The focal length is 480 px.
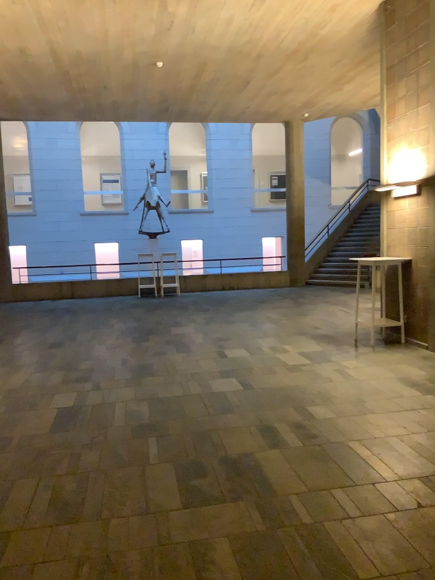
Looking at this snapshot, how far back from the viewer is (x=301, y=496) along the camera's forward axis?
2.81 meters

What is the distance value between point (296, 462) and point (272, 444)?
328mm

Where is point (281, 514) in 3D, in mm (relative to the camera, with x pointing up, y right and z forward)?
(-1265, 353, 2645)

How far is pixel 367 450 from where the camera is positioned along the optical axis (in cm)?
337

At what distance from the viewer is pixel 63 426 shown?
13.0ft

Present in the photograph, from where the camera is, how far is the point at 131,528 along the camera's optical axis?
8.43 ft

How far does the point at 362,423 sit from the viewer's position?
3.84m

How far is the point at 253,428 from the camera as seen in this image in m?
3.84

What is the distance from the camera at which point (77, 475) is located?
314 cm

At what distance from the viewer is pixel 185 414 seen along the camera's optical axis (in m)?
4.17

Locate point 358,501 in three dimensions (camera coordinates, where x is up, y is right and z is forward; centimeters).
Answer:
(-124, 81, 275)

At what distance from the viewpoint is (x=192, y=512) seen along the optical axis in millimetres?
2691

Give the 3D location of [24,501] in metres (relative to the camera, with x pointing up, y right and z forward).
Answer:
(-1.29, -1.13, 2.86)

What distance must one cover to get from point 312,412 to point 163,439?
4.30 ft
